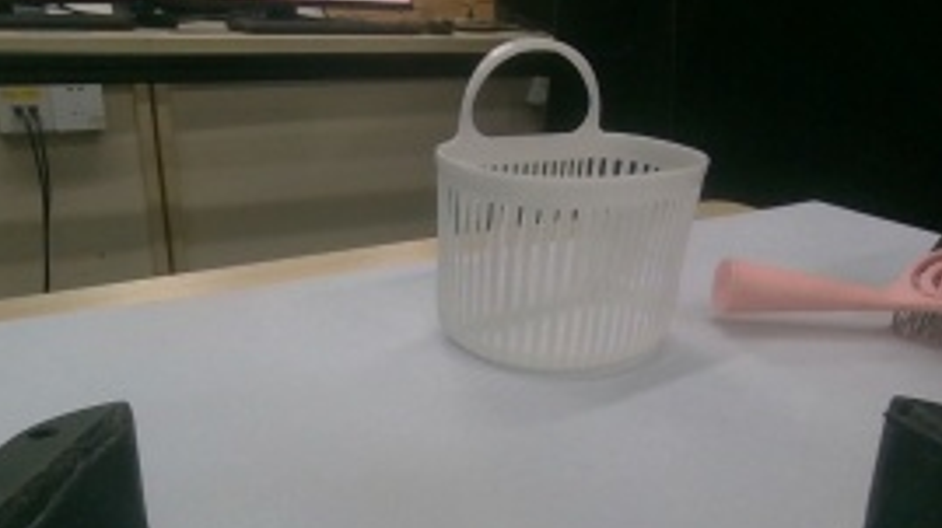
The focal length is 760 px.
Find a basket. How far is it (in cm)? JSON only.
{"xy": [565, 204], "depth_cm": 31.6}
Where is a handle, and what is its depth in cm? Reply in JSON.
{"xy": [537, 43], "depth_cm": 36.8}
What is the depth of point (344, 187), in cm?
166.3
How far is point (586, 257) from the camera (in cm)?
33.0
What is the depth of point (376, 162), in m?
1.68
